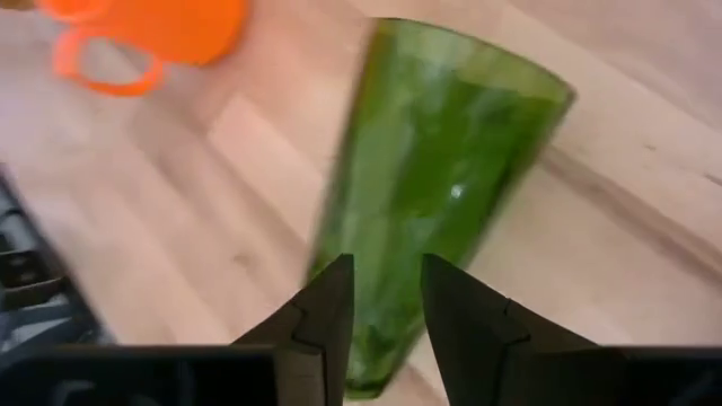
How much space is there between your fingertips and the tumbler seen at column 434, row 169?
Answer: 48 mm
